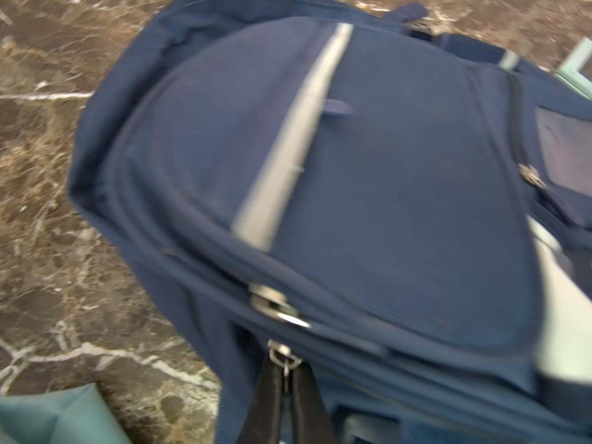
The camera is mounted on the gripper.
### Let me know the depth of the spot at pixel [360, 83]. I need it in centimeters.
13.4 cm

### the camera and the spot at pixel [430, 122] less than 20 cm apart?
yes

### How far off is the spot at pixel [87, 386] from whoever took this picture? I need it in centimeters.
16.6 cm

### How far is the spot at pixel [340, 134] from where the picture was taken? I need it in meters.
0.110 m

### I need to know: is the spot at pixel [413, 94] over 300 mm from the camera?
no

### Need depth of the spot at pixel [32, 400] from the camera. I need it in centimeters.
14.9 cm

